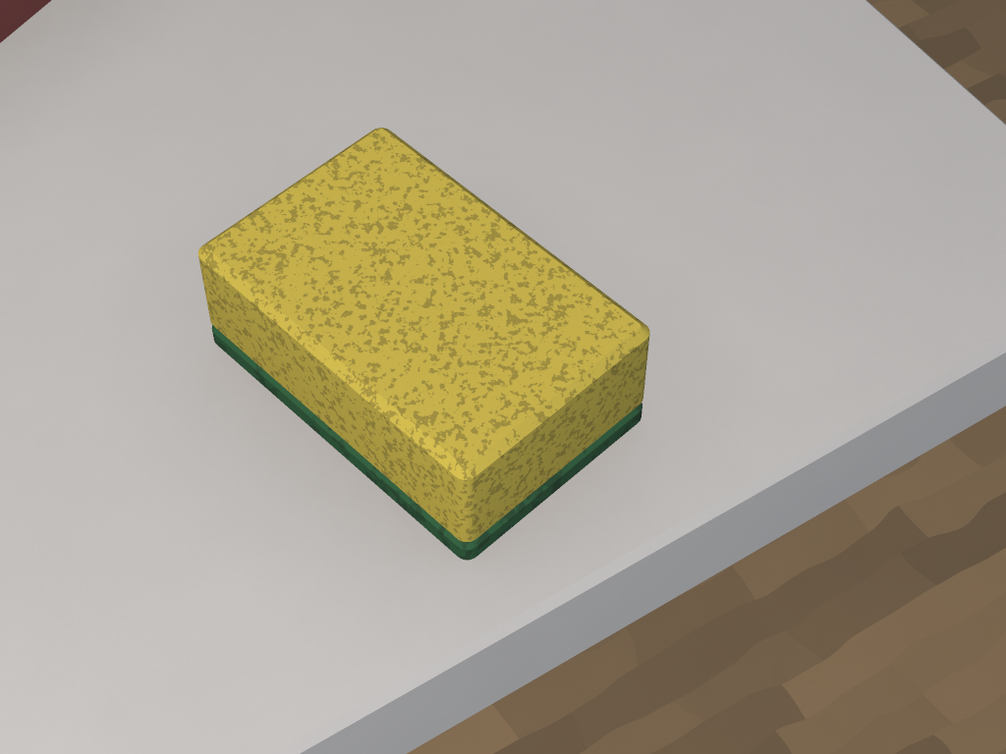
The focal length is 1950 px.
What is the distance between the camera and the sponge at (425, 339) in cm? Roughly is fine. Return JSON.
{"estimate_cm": 41}
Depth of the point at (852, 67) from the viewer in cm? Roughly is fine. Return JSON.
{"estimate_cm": 50}
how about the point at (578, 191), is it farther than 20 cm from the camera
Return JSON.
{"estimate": true}
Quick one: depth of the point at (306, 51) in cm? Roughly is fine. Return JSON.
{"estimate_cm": 51}
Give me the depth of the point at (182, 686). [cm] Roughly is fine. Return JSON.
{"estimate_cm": 39}
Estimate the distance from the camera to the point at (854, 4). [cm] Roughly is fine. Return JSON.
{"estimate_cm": 52}
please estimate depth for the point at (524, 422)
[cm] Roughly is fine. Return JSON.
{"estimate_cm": 39}
